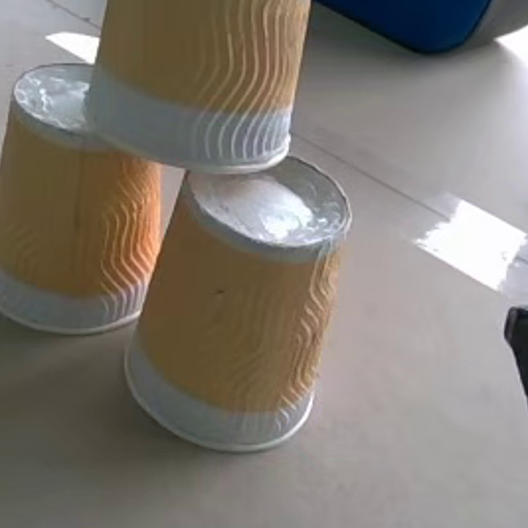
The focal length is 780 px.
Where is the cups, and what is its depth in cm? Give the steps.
Pixel: (202, 196)
Edges: (205, 445), (268, 169)
Apparent size = √((268 − 205)² + (445 − 169)²) = 283 px
True size ≈ 9.6 cm
Depth = focal length × true size / apparent size = 780 × 9.6 / 283 = 26.5 cm
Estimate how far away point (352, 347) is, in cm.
31.4
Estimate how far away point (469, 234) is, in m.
0.386
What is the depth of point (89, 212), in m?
0.275
